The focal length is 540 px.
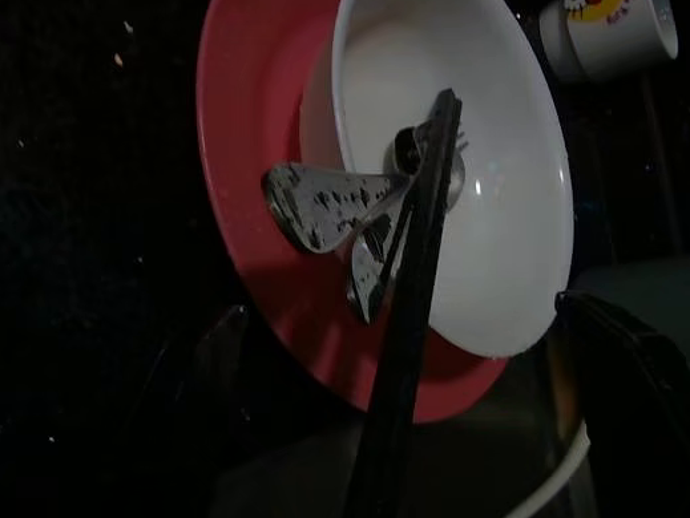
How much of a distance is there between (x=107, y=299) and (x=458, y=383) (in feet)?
0.493

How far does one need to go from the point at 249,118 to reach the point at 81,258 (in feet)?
0.241

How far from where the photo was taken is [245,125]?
19.0 centimetres

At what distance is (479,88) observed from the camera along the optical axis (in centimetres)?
24.4

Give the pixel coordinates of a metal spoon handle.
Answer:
(325, 210)

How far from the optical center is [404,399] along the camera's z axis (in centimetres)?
10.3

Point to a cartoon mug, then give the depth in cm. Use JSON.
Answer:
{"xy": [609, 16], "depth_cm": 38.0}

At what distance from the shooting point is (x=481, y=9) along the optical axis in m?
0.216

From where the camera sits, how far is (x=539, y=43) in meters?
0.410

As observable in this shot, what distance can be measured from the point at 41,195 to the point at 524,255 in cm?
18.9

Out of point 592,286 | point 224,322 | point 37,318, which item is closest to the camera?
point 224,322

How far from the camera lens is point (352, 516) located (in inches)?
3.42

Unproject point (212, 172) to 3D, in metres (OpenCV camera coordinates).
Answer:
(-0.044, -0.029, 0.178)

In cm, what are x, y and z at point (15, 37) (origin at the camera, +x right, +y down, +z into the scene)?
(-9.5, -6.4, 15.4)

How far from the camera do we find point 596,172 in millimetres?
453

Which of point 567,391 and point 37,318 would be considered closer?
point 37,318

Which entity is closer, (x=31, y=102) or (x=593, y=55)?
(x=31, y=102)

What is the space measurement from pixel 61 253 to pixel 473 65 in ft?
0.602

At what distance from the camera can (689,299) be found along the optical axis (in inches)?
12.64
